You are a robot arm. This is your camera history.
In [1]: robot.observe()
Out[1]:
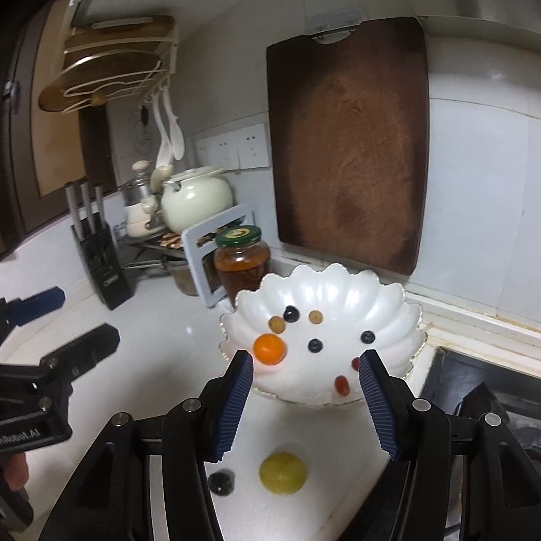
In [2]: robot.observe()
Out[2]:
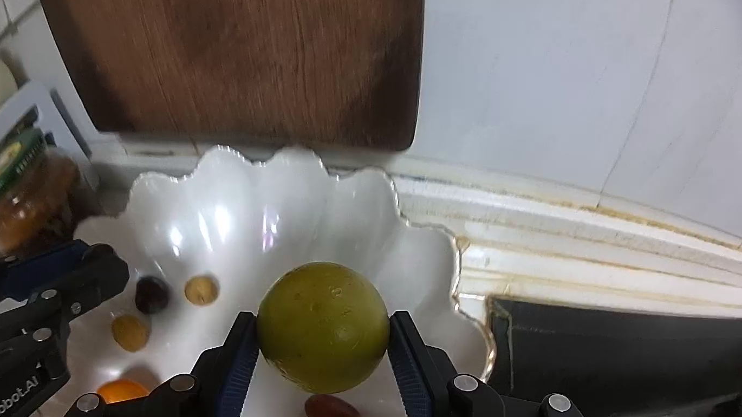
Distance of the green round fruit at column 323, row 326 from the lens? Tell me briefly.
Close to 9.8 cm.
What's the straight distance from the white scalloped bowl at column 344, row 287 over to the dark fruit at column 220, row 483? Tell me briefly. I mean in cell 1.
Looks like 35.7 cm.
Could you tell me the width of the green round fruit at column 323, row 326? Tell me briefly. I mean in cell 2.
Roughly 4.5 cm.
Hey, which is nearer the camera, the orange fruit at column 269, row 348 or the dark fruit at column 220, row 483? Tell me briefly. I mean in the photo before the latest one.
The nearer one is the dark fruit.
